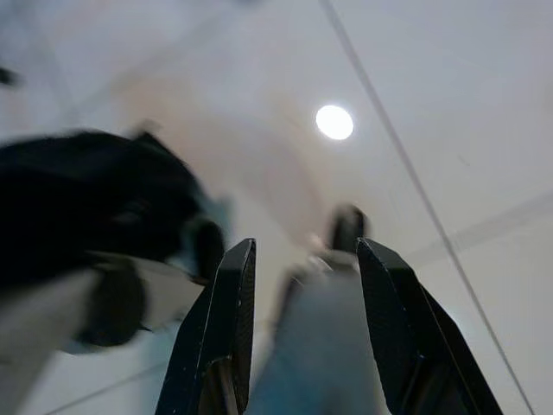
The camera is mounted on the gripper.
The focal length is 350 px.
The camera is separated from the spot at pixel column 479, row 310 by 22.3 inches.
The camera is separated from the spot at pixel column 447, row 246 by 22.8 inches.
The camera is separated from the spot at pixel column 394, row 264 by 3.6 inches.
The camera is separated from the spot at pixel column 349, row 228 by 24.1 inches.
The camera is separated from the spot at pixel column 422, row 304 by 3.1 inches.
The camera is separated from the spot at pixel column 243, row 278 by 3.5 inches.
